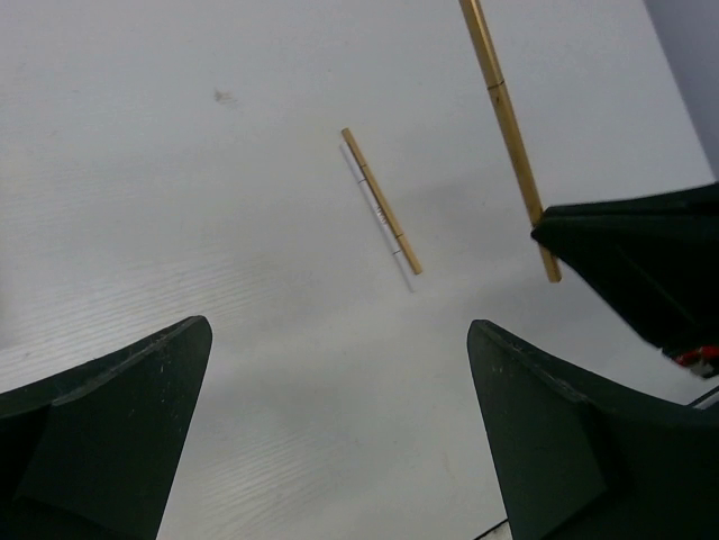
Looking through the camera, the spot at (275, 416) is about 34.6 centimetres away.
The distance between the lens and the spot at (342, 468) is 35.6 centimetres.
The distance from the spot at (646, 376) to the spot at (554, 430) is 49.6 centimetres.
